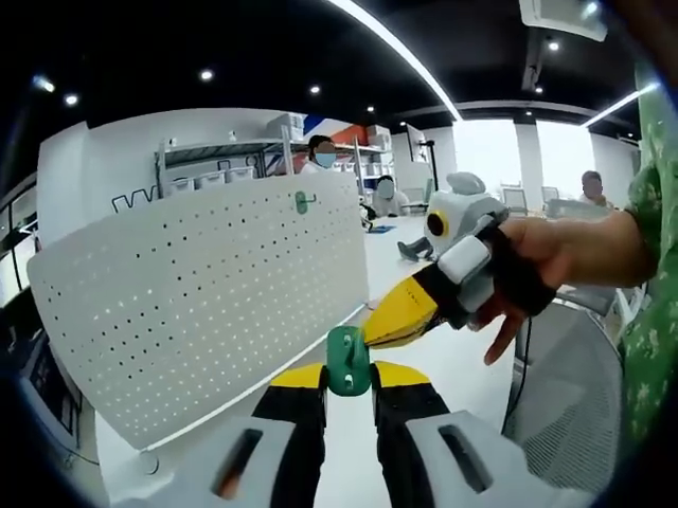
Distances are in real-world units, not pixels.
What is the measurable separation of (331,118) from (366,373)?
4.658m

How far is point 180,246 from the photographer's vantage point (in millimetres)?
255

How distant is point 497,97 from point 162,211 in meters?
5.262

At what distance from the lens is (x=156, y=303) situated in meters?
0.228

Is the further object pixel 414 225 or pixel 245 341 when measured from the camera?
pixel 414 225

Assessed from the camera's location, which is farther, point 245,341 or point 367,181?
point 367,181

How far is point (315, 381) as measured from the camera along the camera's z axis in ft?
0.281

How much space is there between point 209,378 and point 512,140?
232.07 inches

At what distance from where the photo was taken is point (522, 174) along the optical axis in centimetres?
352.7

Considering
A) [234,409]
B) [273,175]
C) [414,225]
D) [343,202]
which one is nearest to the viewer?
[234,409]

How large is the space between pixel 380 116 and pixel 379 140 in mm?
730

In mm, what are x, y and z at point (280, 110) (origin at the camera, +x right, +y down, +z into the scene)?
(-1036, -2403, 2936)

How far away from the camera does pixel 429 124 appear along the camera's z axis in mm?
4722

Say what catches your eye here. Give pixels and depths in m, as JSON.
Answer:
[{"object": "green hook", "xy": [346, 360], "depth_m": 0.111}, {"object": "pegboard", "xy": [212, 286], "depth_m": 0.301}]

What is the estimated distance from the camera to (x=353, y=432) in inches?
10.42

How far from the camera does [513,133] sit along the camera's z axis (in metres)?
3.379

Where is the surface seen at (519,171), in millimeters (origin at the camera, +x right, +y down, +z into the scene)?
(3922, -1954, 3582)

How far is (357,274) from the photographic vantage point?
1.951ft
